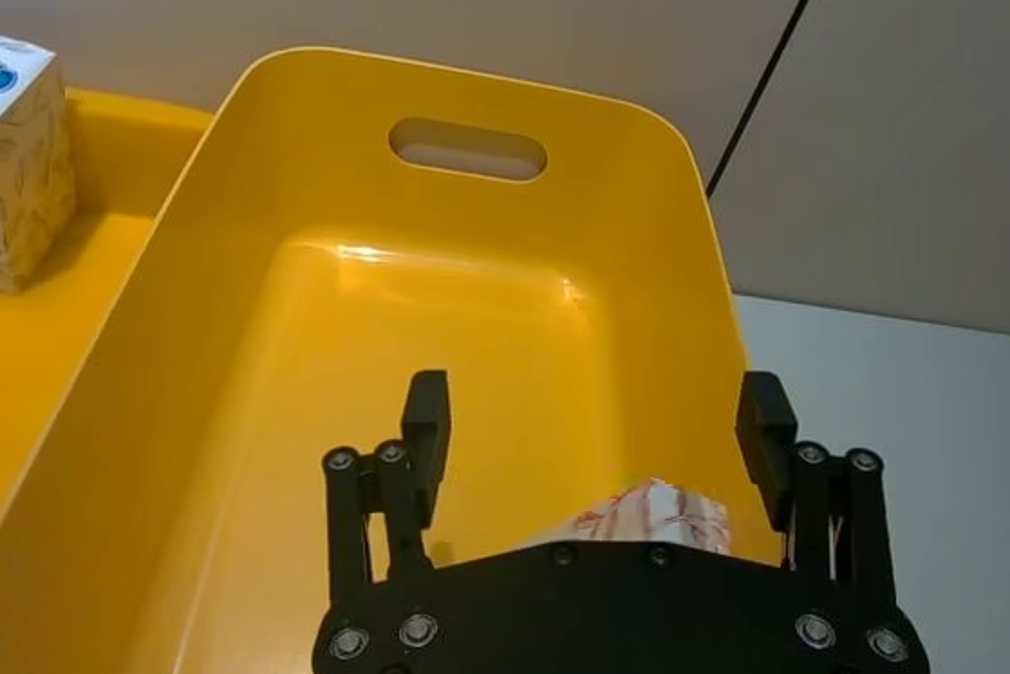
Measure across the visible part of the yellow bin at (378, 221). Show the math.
True size ≈ 20.5 cm
Edges: (82, 367), (741, 367)
Size in pixels = 741 - 82 = 659 px
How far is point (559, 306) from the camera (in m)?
0.404
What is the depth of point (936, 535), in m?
0.355
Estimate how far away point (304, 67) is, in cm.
32.1
